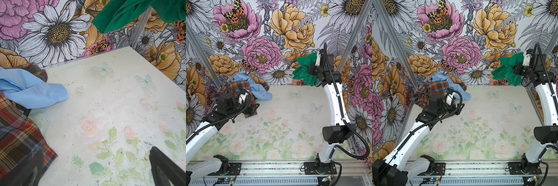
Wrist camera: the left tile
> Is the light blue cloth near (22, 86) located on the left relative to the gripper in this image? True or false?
true
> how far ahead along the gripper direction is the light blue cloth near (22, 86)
10.0 in
